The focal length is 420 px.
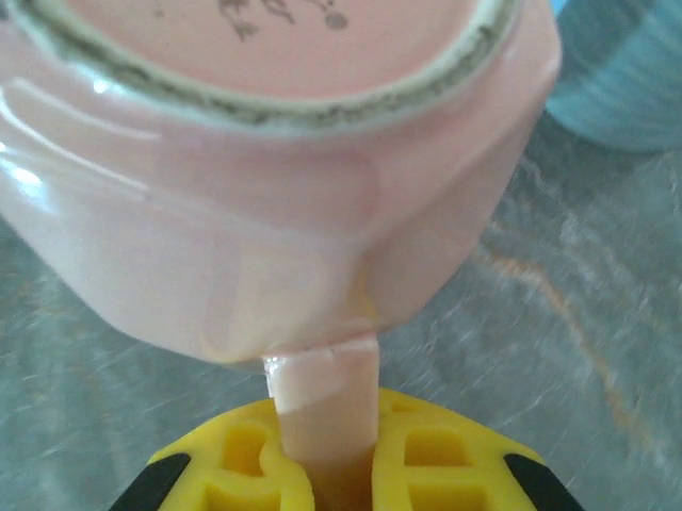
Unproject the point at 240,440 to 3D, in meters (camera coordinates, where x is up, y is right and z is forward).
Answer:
(-0.031, -0.017, 0.068)

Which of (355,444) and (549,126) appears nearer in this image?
(355,444)

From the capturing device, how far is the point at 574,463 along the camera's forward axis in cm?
14.1

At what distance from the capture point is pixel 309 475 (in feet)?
0.20

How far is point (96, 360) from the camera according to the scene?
139 millimetres

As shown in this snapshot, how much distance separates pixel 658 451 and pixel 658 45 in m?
0.13

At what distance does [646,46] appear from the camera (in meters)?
0.11

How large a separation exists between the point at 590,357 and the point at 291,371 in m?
0.13

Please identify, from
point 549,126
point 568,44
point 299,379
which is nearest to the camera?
point 299,379

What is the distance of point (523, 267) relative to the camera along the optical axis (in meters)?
0.15

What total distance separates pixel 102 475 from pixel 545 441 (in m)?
0.15

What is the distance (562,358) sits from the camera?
0.482 ft

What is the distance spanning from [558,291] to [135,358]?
0.495 ft

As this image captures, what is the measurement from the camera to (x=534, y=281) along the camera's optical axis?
0.15 meters

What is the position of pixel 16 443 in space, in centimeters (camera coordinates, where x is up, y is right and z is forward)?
(-6.2, -10.6, 13.3)

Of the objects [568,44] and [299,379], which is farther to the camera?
[568,44]

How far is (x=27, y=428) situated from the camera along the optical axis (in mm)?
134
